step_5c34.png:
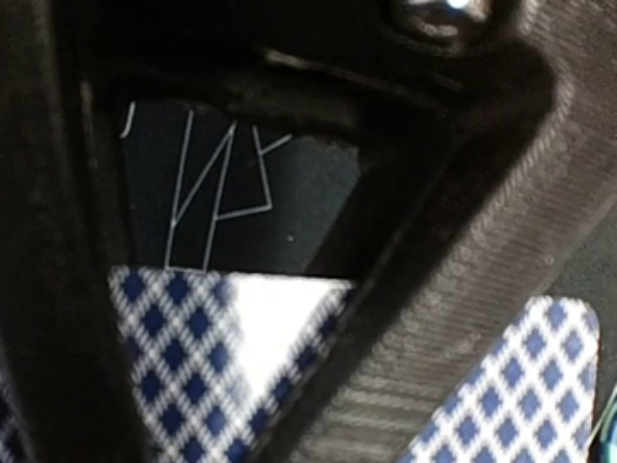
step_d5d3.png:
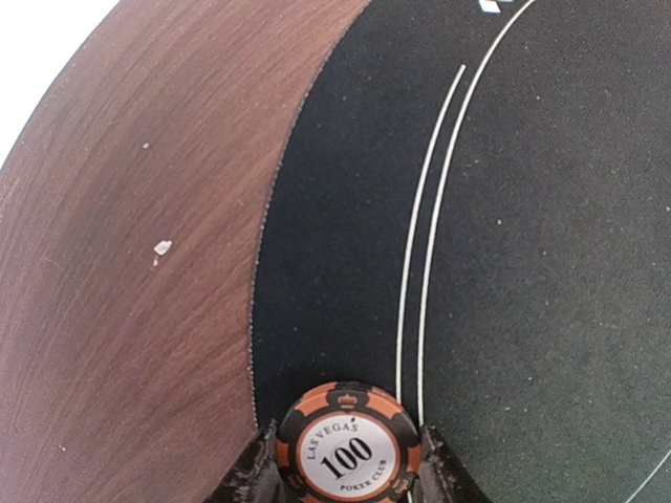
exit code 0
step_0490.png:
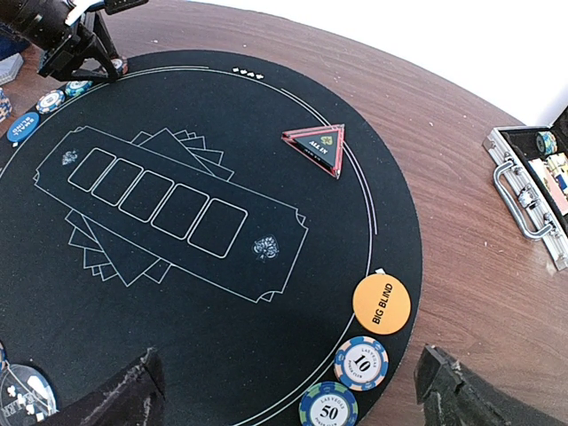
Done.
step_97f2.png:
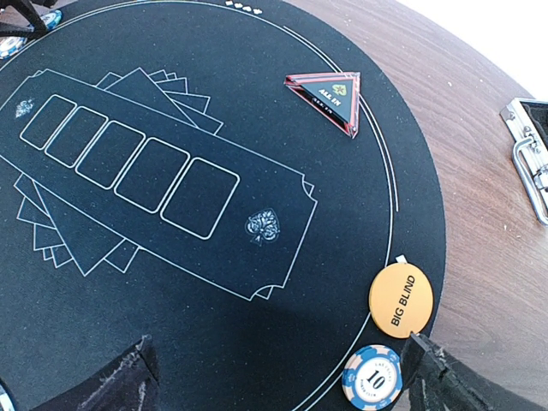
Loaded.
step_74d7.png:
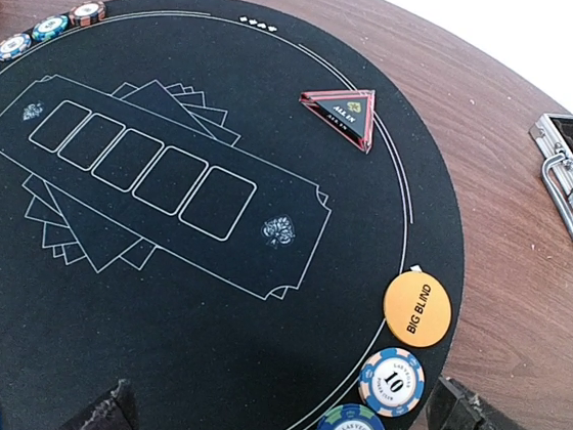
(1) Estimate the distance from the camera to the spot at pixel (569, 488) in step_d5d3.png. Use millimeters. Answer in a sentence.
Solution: Judging by eye, the spot at pixel (569, 488) in step_d5d3.png is 82 mm from the camera.
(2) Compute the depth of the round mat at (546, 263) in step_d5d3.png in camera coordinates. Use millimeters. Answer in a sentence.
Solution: Relative to the camera, the round mat at (546, 263) in step_d5d3.png sits at a depth of 93 mm.
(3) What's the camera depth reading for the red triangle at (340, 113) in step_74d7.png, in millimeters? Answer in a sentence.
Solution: The z-distance from the camera to the red triangle at (340, 113) in step_74d7.png is 262 mm.
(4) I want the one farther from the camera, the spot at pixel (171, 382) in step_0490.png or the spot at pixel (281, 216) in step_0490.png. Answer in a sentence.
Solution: Out of the spot at pixel (171, 382) in step_0490.png and the spot at pixel (281, 216) in step_0490.png, the one further from the camera is the spot at pixel (281, 216) in step_0490.png.
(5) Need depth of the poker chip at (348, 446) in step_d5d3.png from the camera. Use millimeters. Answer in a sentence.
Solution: The poker chip at (348, 446) in step_d5d3.png sits 84 mm from the camera.
